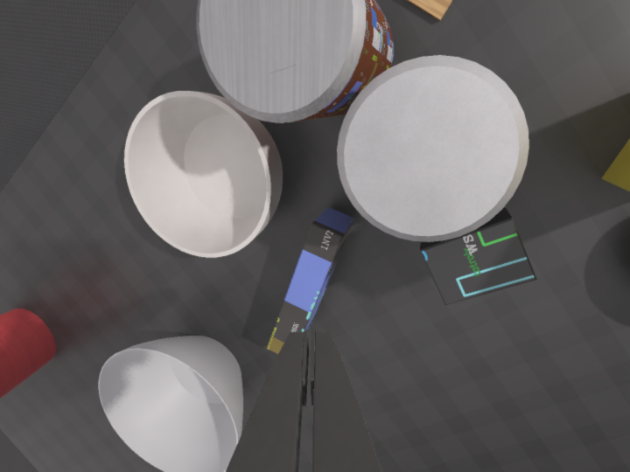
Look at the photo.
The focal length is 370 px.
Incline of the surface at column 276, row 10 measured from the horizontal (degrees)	0
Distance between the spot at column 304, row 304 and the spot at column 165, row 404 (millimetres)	221
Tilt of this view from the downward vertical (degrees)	26
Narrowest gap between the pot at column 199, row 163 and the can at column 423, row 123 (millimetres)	58
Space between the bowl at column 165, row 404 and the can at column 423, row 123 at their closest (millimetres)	198
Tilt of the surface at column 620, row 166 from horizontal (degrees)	90
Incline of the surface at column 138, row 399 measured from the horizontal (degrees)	65
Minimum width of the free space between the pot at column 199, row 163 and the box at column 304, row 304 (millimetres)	28
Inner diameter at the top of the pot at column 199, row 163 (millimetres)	106
